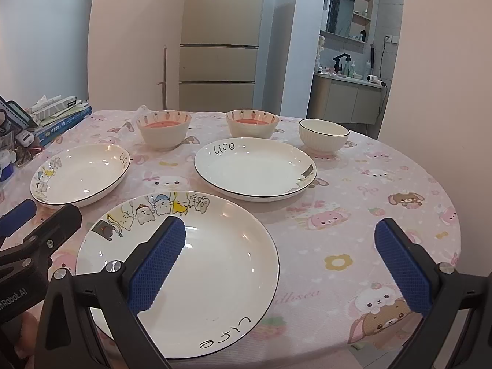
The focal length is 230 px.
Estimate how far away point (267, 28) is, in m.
1.80
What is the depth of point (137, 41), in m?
1.43
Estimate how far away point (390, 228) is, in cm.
9.0
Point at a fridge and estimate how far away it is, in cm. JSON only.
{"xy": [223, 5], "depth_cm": 118.3}
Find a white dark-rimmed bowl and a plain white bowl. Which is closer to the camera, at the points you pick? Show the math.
White dark-rimmed bowl: pixel (96, 170), depth ≈ 31.0 cm
Plain white bowl: pixel (322, 136), depth ≈ 45.4 cm
Depths: 31.0 < 45.4
Answer: white dark-rimmed bowl
